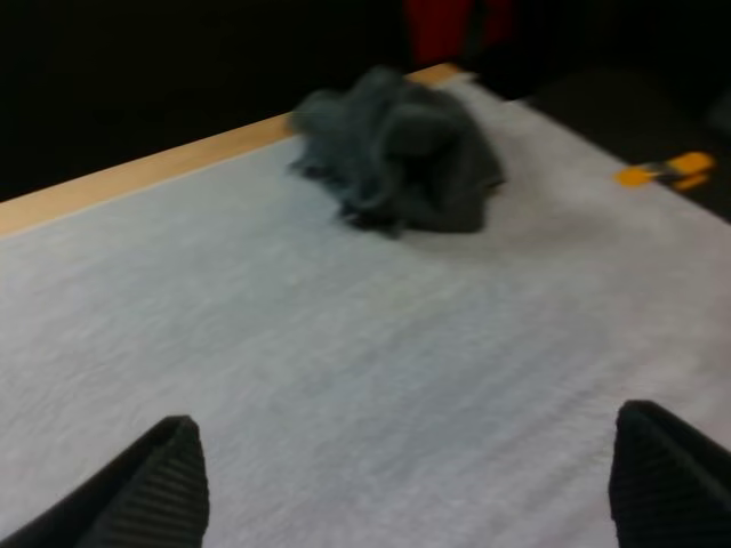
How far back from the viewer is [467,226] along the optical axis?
2.230 ft

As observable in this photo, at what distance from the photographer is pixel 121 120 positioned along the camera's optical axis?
0.978 meters

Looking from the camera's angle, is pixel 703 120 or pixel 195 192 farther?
pixel 703 120

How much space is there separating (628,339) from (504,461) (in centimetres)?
17.0

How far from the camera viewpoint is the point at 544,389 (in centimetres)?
54.2

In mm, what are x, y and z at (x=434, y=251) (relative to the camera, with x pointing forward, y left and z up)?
(656, -51, 33)

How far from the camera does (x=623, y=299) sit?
0.619m

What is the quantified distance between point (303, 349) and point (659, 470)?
0.484 metres

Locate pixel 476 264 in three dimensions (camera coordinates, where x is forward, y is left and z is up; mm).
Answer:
(646, -90, 21)

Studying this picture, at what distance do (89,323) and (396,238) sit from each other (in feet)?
0.926

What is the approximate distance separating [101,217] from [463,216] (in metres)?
0.349

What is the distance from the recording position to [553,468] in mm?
492

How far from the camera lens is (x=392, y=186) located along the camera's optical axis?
0.657 m

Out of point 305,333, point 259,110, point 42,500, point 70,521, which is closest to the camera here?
point 70,521

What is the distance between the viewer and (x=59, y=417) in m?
0.506

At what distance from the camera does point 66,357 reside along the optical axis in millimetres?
546

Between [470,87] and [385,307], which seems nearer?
[385,307]

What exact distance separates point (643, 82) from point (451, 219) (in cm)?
43.2

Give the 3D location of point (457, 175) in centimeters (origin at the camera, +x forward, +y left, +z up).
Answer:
(65.7, -7.3, 10.5)

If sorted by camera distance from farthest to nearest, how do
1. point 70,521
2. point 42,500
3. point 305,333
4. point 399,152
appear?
point 399,152 → point 305,333 → point 42,500 → point 70,521

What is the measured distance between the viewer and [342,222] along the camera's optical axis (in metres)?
0.685

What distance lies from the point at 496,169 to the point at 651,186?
0.573 feet
